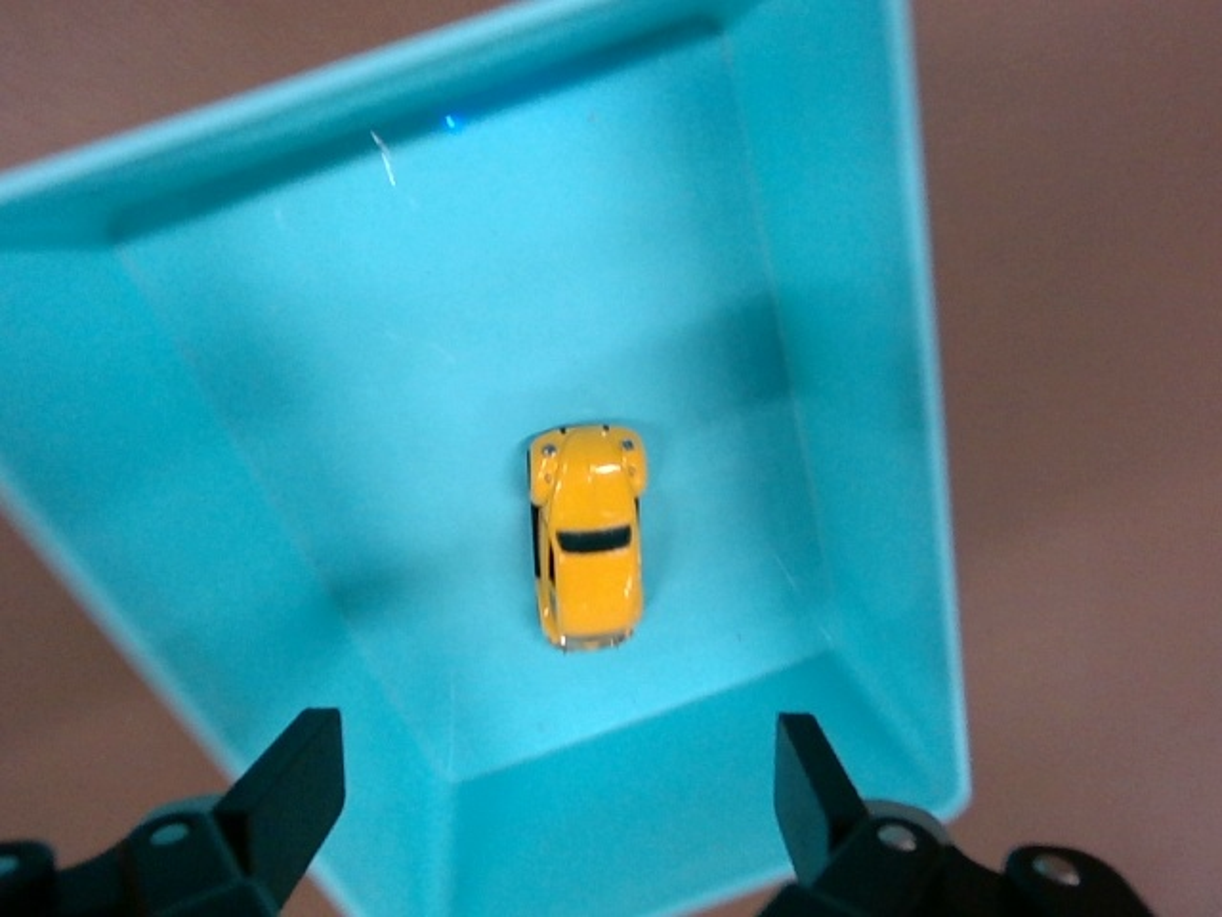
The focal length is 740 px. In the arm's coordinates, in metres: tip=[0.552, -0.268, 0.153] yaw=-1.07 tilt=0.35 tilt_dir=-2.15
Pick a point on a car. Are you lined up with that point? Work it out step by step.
Car: pixel (587, 469)
Going straight down, the gripper lands at: (517, 438)
Error right in the picture: about 0.026 m
Error up in the picture: about -0.003 m
Picture right, in the arm's axes = (cos(yaw), sin(yaw)) = (cos(-1.07), sin(-1.07)) = (0.480, -0.877)
Picture up, in the arm's axes = (-sin(yaw), cos(yaw)) = (0.877, 0.480)
Move = error right * picture right + error up * picture up = 0.026 * (0.480, -0.877) + (-0.003) * (0.877, 0.480) = (0.010, -0.024) m
New position = tip + move = (0.552, -0.268) + (0.010, -0.024) = (0.562, -0.292) m
Length of the move = sqrt(0.010^2 + (-0.024)^2) = 0.026 m
Lined up (within 0.02 m)? 0.026 >= 0.02, so no
